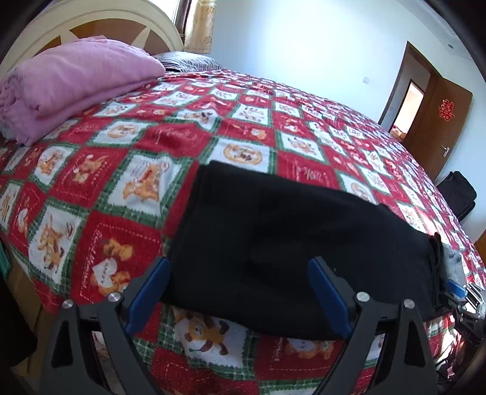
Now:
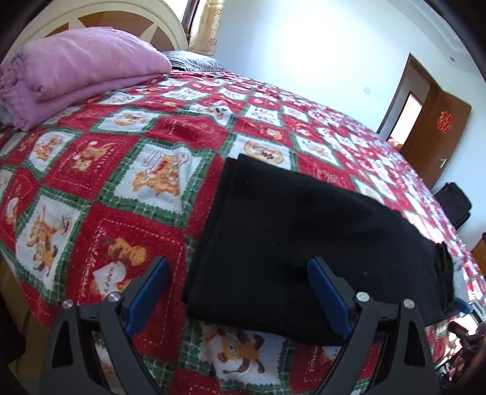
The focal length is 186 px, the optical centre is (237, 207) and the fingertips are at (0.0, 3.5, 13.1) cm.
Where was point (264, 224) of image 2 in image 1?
[225, 225]
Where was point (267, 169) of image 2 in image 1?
[234, 174]
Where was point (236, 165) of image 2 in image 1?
[204, 172]
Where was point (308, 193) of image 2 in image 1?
[271, 194]
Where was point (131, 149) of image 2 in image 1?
[122, 161]
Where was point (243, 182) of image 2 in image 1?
[210, 187]
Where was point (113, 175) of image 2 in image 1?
[107, 185]
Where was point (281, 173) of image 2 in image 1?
[248, 177]
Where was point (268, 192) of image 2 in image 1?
[231, 196]
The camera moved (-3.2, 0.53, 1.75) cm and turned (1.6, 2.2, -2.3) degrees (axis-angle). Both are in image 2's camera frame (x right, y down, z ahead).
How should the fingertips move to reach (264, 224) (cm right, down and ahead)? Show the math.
In image 1: (225, 225)
Lens distortion: small
With the camera's turn undone = (225, 225) rotated by (-1.6, -2.2, 2.3) degrees = (217, 230)
Parallax in x = 217 - 264 = -47 px
Pixels from centre = 217 - 237 = -20 px
Depth = (focal length * move right - pixels from centre * move ahead) / parallax = (186 * (-3.2) - (-20) * 1.75) / (-47) = (-595.2 - (-35)) / (-47) = -560.2 / (-47) = 11.9 cm
Right of the camera = (x - centre x) * depth / focal length = (264 - 237) * 11.9 / 186 = 1.7 cm
Down from the camera = (y - centre y) * depth / focal length = (224 - 207) * 11.9 / 186 = 1.1 cm
From the fingertips = (right, down, depth) - fingertips = (1.7, 1.1, 11.9) - (0.0, 3.5, 13.1) = (1.7, -2.4, -1.2) cm
Would the fingertips close on that exact spot? no
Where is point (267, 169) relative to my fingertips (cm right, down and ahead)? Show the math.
In image 1: (234, 174)
Lens distortion: small
With the camera's turn undone = (234, 174) rotated by (-1.6, -2.2, 2.3) degrees = (228, 179)
Parallax in x = 228 - 267 = -39 px
Pixels from centre = 228 - 237 = -9 px
Depth = (focal length * move right - pixels from centre * move ahead) / parallax = (186 * (-3.2) - (-9) * 1.75) / (-39) = (-595.2 - (-15.75)) / (-39) = -579.45 / (-39) = 14.9 cm
Right of the camera = (x - centre x) * depth / focal length = (267 - 237) * 14.9 / 186 = 2.4 cm
Down from the camera = (y - centre y) * depth / focal length = (169 - 207) * 14.9 / 186 = -3.0 cm
From the fingertips = (right, down, depth) - fingertips = (2.4, -3.0, 14.9) - (0.0, 3.5, 13.1) = (2.4, -6.5, 1.8) cm
Would the fingertips close on that exact spot? no
